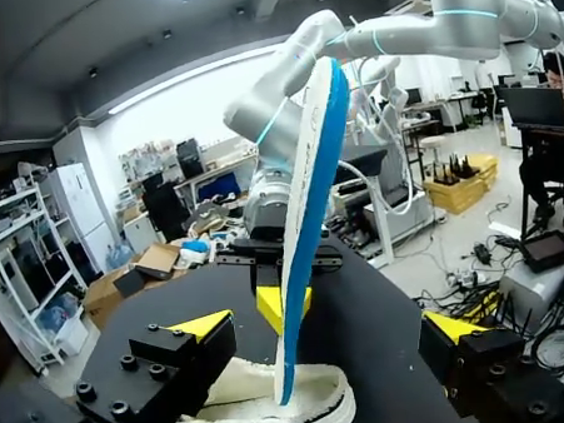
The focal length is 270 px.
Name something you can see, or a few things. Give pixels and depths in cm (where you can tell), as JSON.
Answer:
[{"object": "insole", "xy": [310, 205]}, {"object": "shoe", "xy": [261, 414], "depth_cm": 23.3}]

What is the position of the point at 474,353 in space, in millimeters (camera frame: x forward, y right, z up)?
(52, 52, -40)

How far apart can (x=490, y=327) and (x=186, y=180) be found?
437.0cm

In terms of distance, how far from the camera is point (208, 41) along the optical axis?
11.974 feet

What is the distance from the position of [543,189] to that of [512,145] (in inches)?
93.76

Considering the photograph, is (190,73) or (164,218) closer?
(164,218)

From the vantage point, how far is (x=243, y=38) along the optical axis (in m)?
3.735

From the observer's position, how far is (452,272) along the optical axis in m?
1.283

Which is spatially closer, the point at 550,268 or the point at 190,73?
the point at 550,268

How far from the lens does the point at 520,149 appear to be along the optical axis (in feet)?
8.138

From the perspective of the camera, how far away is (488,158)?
6.554 ft

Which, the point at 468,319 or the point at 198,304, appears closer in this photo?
the point at 198,304

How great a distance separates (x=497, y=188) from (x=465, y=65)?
4.708 m

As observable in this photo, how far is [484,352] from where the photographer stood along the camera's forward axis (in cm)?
5.0

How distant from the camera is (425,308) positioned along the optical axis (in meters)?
1.140

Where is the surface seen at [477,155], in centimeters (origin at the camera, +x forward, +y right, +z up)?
(213.4, 196.6, 60.9)

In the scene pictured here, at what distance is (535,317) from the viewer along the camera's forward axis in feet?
1.809

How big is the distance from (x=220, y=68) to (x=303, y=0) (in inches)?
75.61
